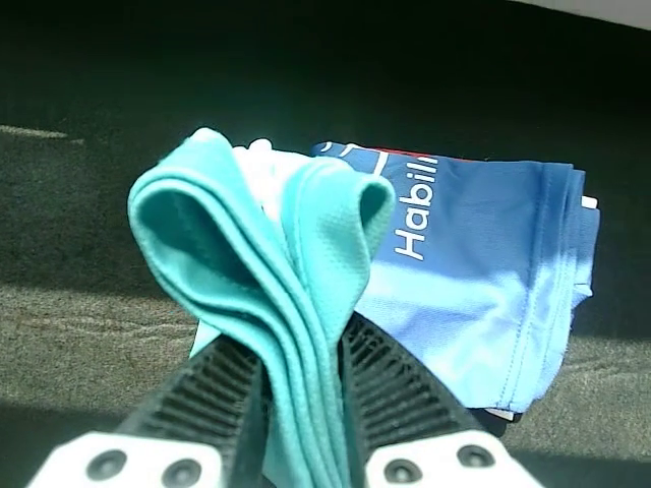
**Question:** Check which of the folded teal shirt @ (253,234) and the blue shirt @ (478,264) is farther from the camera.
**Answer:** blue shirt

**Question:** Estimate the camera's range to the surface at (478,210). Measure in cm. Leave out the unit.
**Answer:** 28.1

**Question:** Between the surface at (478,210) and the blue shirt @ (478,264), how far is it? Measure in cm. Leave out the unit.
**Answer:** 3.3

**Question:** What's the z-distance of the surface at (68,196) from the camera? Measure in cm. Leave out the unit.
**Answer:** 31.3

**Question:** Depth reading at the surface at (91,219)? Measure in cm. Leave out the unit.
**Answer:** 31.2

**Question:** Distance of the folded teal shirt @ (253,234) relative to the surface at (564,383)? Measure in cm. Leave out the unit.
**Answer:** 32.1

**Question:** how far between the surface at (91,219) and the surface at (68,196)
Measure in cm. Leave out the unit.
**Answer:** 2.2

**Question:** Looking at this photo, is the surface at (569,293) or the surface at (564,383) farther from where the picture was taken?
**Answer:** surface at (564,383)

